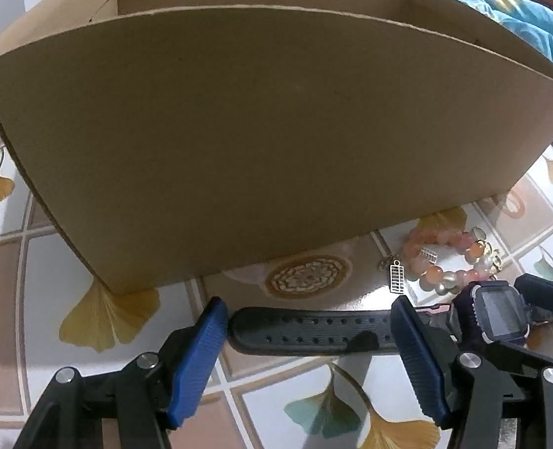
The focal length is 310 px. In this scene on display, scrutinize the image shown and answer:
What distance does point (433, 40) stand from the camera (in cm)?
6.0

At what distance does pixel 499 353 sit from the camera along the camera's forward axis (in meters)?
0.103

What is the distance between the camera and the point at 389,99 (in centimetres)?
7.6

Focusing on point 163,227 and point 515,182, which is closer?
point 163,227

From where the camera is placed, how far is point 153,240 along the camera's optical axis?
0.099m

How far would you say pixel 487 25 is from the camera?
172mm

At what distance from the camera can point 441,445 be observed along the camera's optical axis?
9.7 centimetres

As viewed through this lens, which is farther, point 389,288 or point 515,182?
point 515,182

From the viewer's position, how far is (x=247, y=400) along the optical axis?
0.107 m

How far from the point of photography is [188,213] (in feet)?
0.306

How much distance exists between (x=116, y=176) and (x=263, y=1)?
0.787 feet

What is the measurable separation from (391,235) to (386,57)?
0.117 metres

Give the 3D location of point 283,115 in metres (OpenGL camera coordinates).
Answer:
(0.001, 0.027, -0.072)

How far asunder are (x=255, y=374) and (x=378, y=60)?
0.119 metres

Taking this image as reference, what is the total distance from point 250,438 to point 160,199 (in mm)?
94

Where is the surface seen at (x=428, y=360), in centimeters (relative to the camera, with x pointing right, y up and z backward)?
(4.3, -4.0, -7.3)

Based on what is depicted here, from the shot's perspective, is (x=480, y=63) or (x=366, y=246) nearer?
(x=480, y=63)

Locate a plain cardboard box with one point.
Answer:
(258,109)
